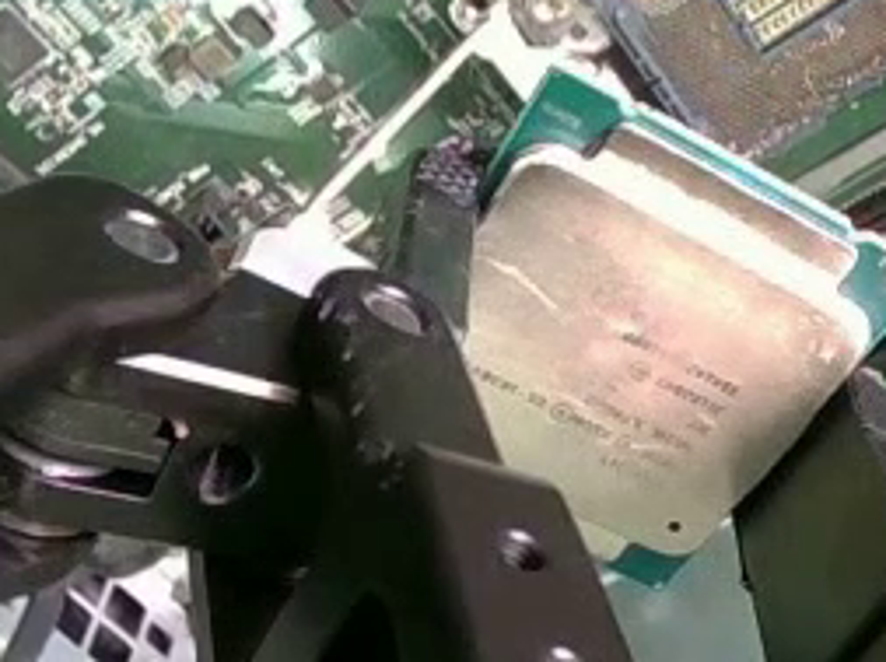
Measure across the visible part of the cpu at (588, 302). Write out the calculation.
Physical size: about 4.3 cm
Endpoints: (474, 233), (800, 432)
Size in the image = sqrt((800 - 474)^2 + (432 - 233)^2) = 382 px
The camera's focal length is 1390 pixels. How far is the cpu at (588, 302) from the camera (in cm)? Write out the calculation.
Distance from the camera = focal length * physical size / size in the image = 1390 * 4.3 / 382 = 15.6 cm
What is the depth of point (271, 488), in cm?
11.6
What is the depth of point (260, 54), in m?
0.252
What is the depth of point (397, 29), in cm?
24.9
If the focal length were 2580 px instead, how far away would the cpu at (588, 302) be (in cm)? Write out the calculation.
Distance from the camera = focal length * physical size / size in the image = 2580 * 4.3 / 382 = 29.0 cm
